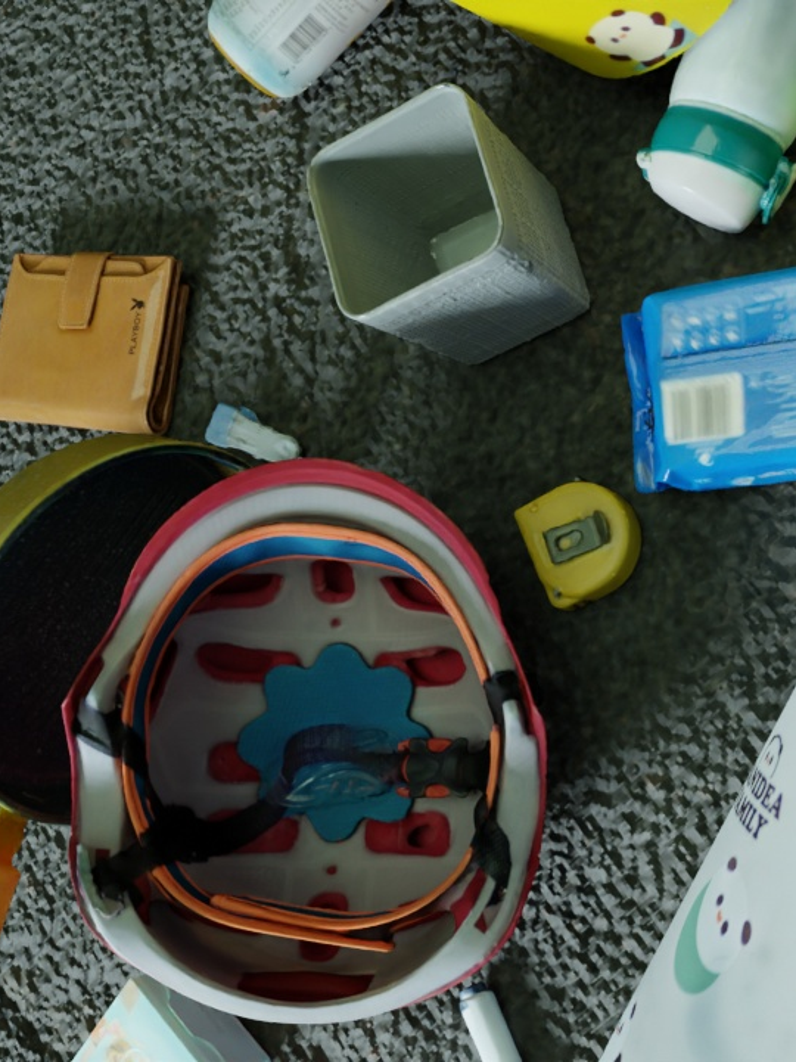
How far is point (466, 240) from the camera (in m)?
0.618
